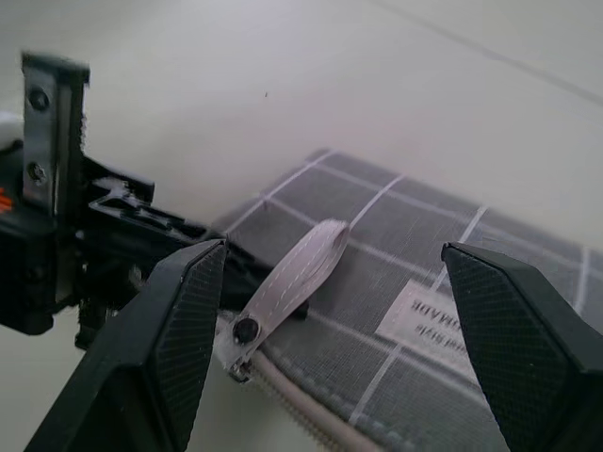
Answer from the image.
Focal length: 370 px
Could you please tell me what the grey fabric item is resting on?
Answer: The grey fabric item is resting on a plain, pale surface.
How far do you reckon the grid pouch near [424, 273] is from the small white label near [435, 319] in metres?
Answer: ~0.020 meters
Depth reading at the grid pouch near [424, 273] in metres?
Answer: ~0.149 meters
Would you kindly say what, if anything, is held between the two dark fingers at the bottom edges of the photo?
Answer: Nothing is held between the two dark fingers, which are apart.
Estimate the camera's range to pixel [293, 274]. Give it in metres.
Answer: ~0.128 meters
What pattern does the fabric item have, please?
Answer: A grid of white lines
The small white label near [435, 319] is how far from the camera in metres?
Answer: ~0.136 meters
